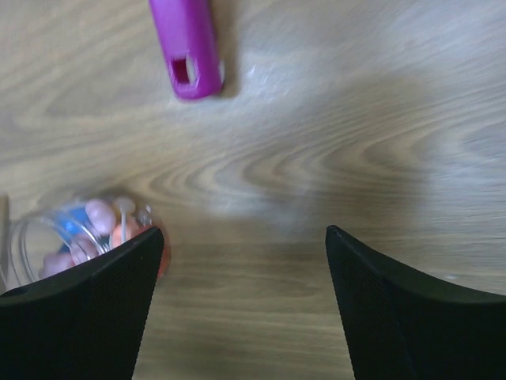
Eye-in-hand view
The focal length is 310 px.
State the distance between the gripper fingertips and the jar @ x=39, y=231. Give it in cm. Tell me briefly. My estimate: 22.6 centimetres.
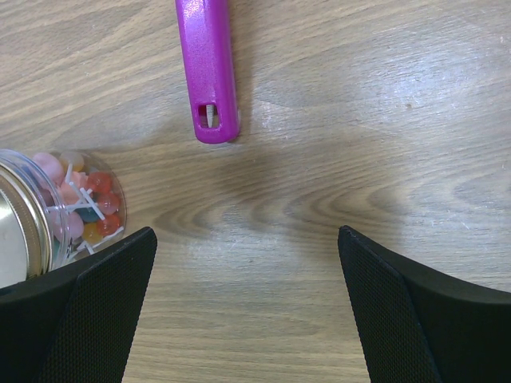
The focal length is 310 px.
State the distance between the gripper fingertips and the round shiny lid @ x=25, y=245. Give it in cm. Tell me briefly. My estimate: 10.5 centimetres.
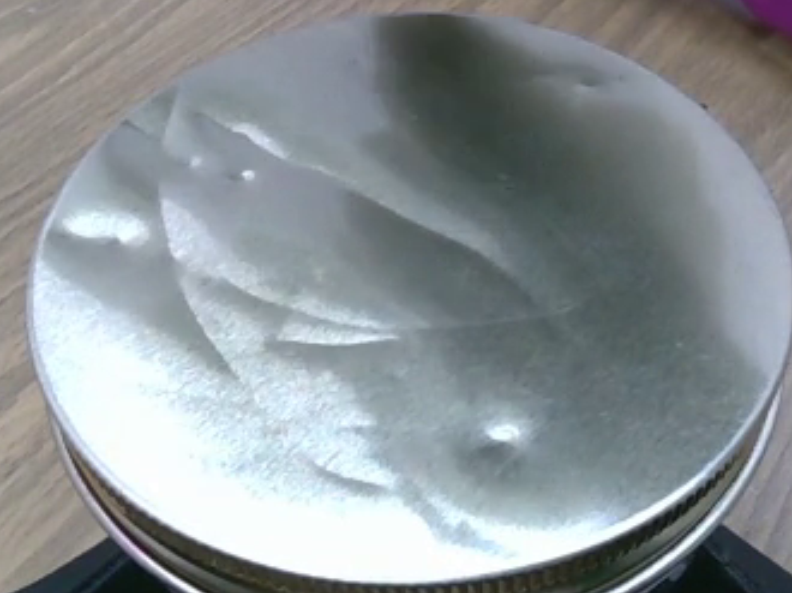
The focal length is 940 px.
State the distance between the gripper fingertips and the shiny metal lid @ x=414, y=303. Give it in cm. Tell me briefly. My estimate: 6.2 centimetres.
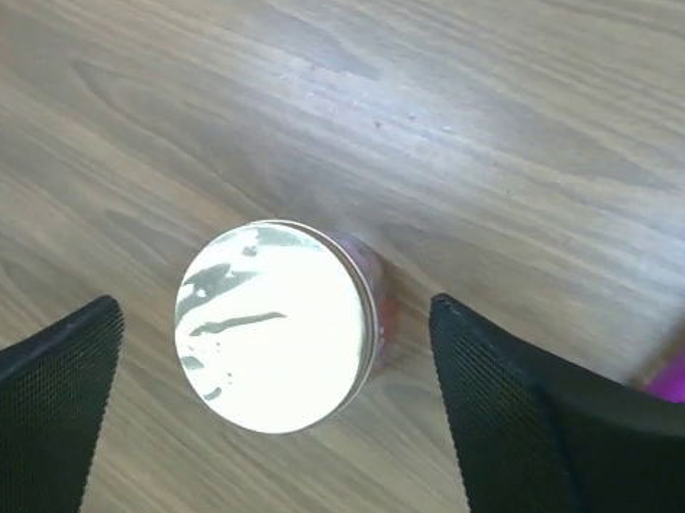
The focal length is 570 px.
State the distance between the gripper fingertips and the round lid @ x=270, y=312. Give it in cm. Tell me briefly. My estimate: 7.1 centimetres.
